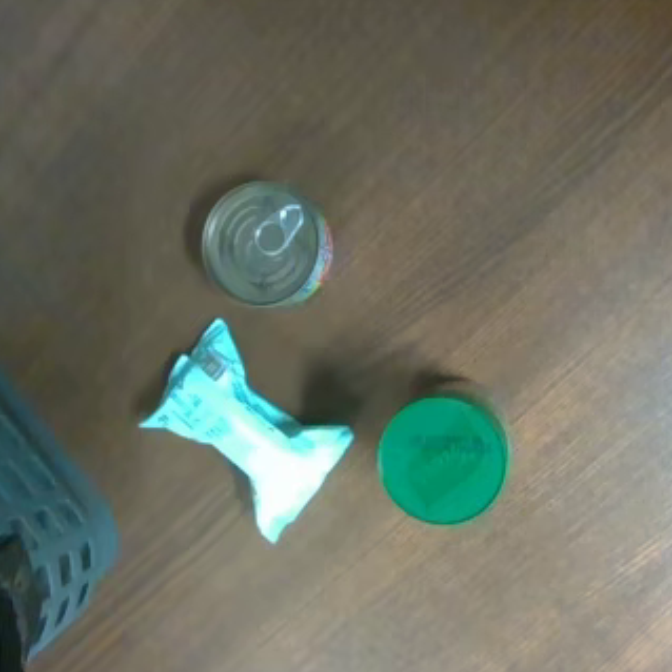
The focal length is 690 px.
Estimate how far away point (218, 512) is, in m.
0.460
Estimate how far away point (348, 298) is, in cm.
44.0
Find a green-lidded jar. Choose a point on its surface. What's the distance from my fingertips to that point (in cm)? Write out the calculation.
Where the fingertips would meet: pixel (384, 571), depth ≈ 9.5 cm
Green-lidded jar: pixel (445, 437), depth ≈ 34.6 cm
Forward = object depth − fingertip depth = 34.6 − 9.5 = 25.1 cm
Right of the fingertips ≈ 3.0 cm
Down from the fingertips ≈ 2.4 cm
Total distance = √(forward² + right² + down²) = √(25.1² + 3.0² + 2.4²) = 25.4 cm
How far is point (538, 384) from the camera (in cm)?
41.8
